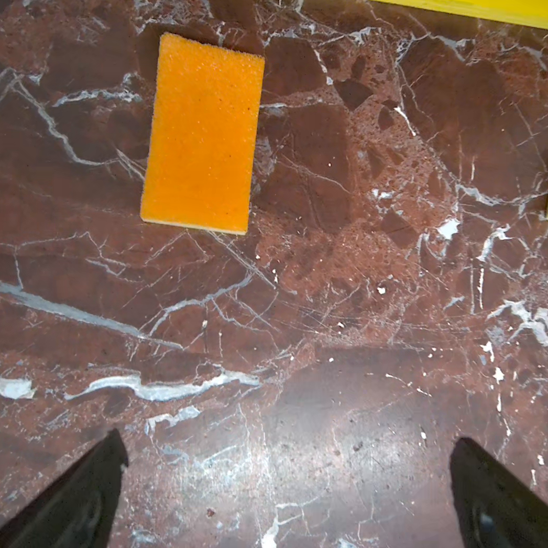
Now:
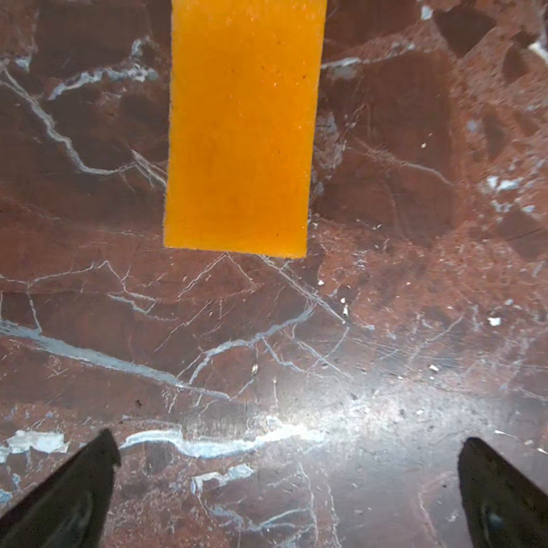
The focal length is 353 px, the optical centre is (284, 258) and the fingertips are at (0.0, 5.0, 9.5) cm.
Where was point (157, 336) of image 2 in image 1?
[125, 295]
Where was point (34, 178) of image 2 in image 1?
[33, 163]
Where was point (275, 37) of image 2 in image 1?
[229, 82]
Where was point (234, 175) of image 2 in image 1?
[197, 169]
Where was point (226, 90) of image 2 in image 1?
[194, 111]
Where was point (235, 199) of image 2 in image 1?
[197, 186]
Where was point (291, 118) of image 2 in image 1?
[239, 134]
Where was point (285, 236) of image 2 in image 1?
[233, 215]
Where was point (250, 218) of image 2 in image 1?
[208, 200]
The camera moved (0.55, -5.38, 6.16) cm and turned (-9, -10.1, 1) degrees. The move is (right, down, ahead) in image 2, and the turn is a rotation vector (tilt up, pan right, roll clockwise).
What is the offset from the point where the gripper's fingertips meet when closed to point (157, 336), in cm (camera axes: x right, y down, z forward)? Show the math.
Match in image 1: (125, 295)
Lens distortion: small
Corrected for the turn = (125, 295) rotated by (9, 10.1, -1) degrees = (196, 241)
Parallax in y = 241 - 336 = -95 px
Pixels from centre = 241 - 258 = -17 px
Depth = (focal length * move down - pixels from centre * move ahead) / parallax = (353 * (-5.38) - (-17) * 6.16) / (-95) = (-1899.14 - (-104.72)) / (-95) = -1794.42 / (-95) = 18.9 cm
Right of the camera ≈ -6.8 cm
Down from the camera ≈ 3.9 cm
Offset = (right, down, depth) - fingertips = (-6.8, 3.9, 18.9) - (0.0, 5.0, 9.5) = (-6.8, -1.1, 9.4) cm
Would closing now pinch that exact spot? no
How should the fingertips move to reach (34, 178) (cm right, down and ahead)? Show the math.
Match in image 1: (33, 163)
Lens distortion: small
Corrected for the turn = (33, 163) rotated by (9, 10.1, -1) degrees = (105, 117)
Parallax in x = 105 - 34 = 71 px
Pixels from centre = 105 - 284 = -179 px
Depth = (focal length * move right - pixels from centre * move ahead) / parallax = (353 * 0.55 - (-179) * 6.16) / 71 = (194.15 - (-1102.64)) / 71 = 1296.79 / 71 = 18.3 cm
Right of the camera ≈ -13.0 cm
Down from the camera ≈ -3.8 cm
Offset = (right, down, depth) - fingertips = (-13.0, -3.8, 18.3) - (0.0, 5.0, 9.5) = (-13.0, -8.8, 8.8) cm
Would closing now pinch that exact spot? no
